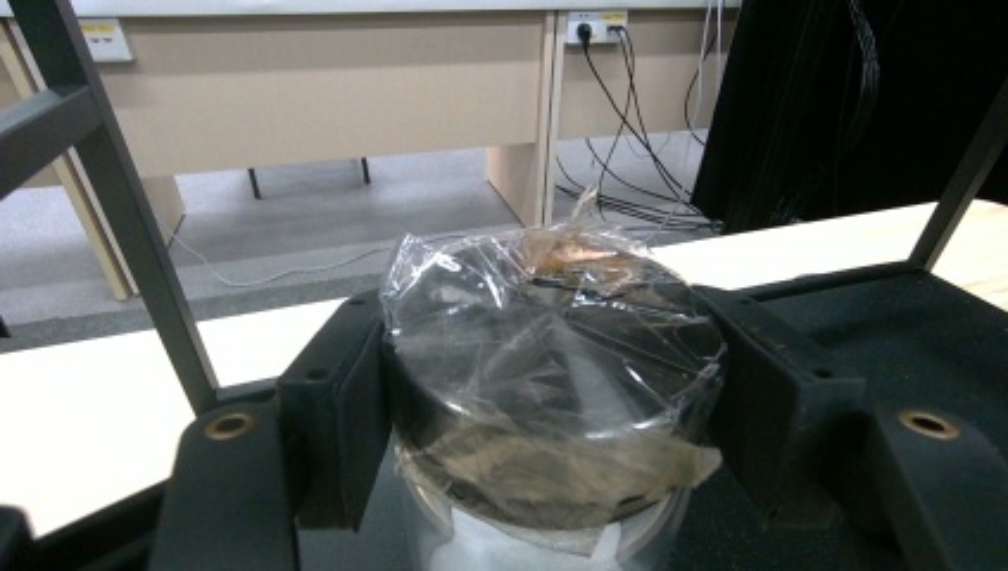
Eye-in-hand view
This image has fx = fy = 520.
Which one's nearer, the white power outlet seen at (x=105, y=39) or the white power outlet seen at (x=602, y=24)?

white power outlet seen at (x=105, y=39)

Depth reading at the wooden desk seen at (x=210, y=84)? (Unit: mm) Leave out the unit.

1225

